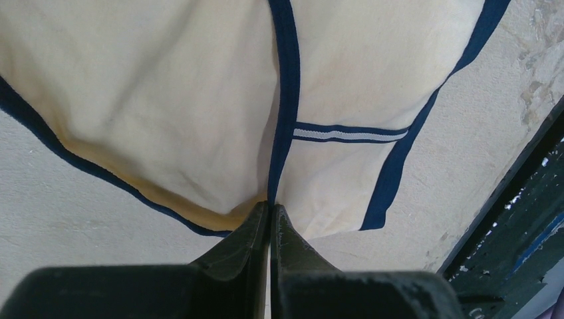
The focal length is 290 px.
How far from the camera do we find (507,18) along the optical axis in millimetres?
136

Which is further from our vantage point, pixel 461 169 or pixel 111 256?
pixel 461 169

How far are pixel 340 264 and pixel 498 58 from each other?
161 mm

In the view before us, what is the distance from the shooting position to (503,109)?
0.547 feet

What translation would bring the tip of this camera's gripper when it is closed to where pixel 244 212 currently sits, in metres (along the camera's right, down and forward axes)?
(-0.016, 0.005, 0.015)

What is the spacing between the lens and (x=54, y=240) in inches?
5.78

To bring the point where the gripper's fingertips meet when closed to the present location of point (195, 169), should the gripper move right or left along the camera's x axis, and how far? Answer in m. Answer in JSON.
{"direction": "left", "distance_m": 0.038}

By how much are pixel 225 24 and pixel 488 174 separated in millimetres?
193

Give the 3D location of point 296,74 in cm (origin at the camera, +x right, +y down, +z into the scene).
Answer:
(0.5, -3.7, 12.4)

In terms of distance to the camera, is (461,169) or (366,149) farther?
(461,169)

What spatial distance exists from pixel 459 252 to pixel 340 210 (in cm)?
13.9

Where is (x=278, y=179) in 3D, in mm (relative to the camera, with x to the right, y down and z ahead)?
(-4, 10, 152)

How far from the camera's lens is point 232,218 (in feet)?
0.533

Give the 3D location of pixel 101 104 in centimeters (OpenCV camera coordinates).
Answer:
(-7.5, -2.3, 11.6)

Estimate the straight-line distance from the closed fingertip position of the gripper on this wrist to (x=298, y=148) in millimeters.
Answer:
34

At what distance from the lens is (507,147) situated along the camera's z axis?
0.184 meters

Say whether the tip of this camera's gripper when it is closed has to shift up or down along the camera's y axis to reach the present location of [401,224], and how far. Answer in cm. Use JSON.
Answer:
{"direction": "down", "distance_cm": 2.0}

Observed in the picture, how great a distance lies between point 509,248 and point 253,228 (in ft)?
0.837

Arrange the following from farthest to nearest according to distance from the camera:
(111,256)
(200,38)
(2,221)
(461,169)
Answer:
(461,169) > (111,256) > (2,221) > (200,38)

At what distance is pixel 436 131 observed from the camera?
0.164m

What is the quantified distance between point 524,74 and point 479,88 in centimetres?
2.7

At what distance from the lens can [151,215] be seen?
152 mm

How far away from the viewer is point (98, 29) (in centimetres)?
10.3

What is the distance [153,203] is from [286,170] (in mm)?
70

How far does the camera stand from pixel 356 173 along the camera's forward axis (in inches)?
6.53

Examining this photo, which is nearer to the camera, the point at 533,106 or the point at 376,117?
the point at 376,117

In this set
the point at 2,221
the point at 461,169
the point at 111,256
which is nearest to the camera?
the point at 2,221
